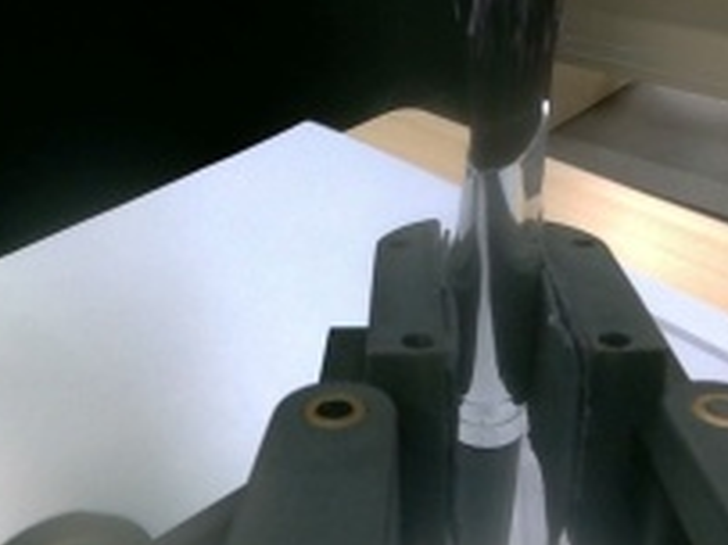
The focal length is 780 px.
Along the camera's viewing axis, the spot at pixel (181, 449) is 14.6 in out.
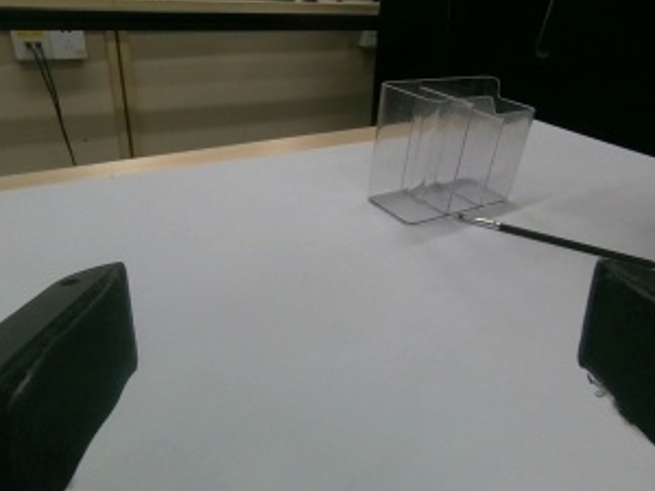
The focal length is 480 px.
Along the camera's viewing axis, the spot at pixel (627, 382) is 2.9 in out.
